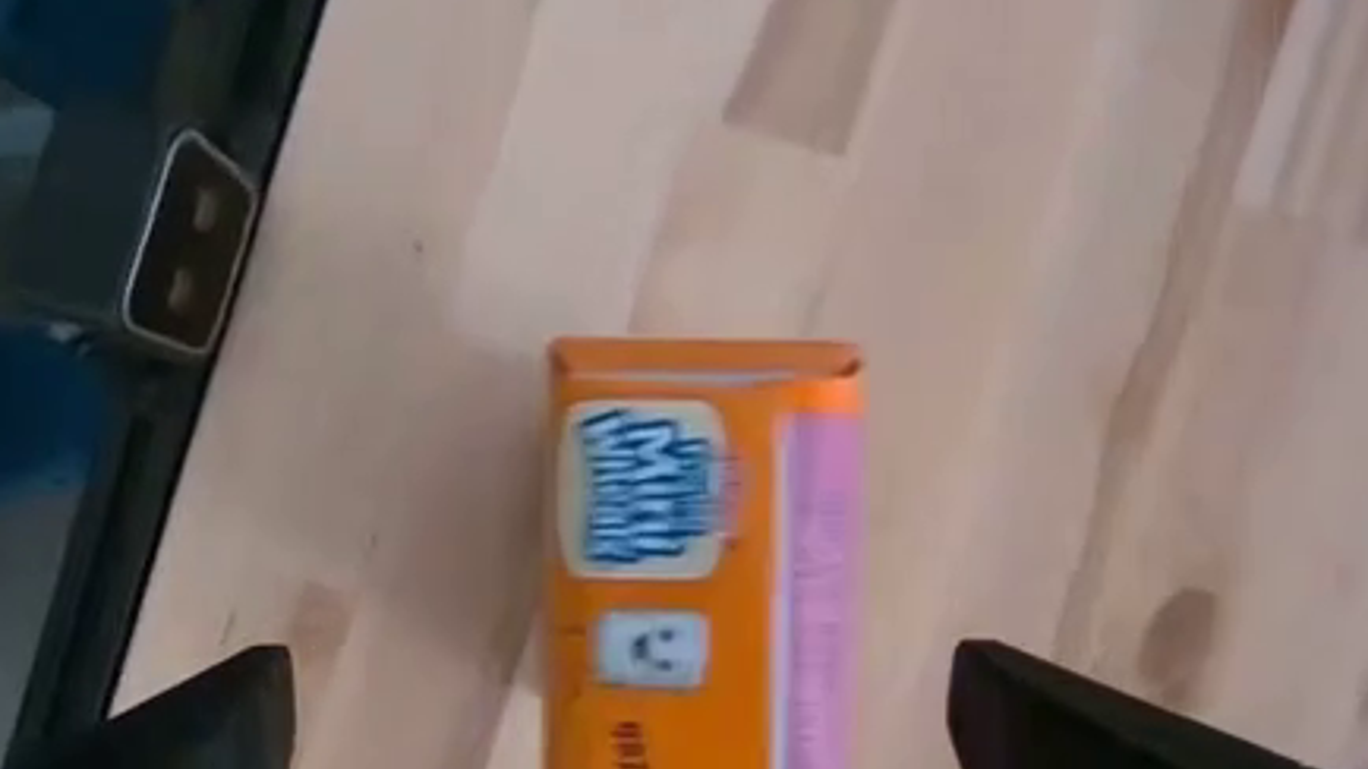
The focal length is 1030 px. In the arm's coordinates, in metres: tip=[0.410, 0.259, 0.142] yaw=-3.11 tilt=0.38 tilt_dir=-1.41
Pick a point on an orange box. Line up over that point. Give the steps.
Orange box: pixel (701, 609)
Spot straight below the gripper: (630, 660)
Gap right in the image ≈ 0.008 m
Gap up in the image ≈ 0.007 m
Image right, in the arm's axes = (cos(yaw), sin(yaw)) = (cos(-3.11), sin(-3.11)) = (-1.000, -0.032)
Image up, in the arm's axes = (-sin(yaw), cos(yaw)) = (0.032, -1.000)
Move = gap right × image right + gap up × image up = 0.008 × (-1.000, -0.032) + 0.007 × (0.032, -1.000) = (-0.008, -0.007) m
Goal = tip + move = (0.410, 0.259) + (-0.008, -0.007) = (0.402, 0.252) m
Length of the move = √((-0.008)² + (-0.007)²) = 0.011 m
Lined up already (within 0.02 m)? 0.011 < 0.02, so yes
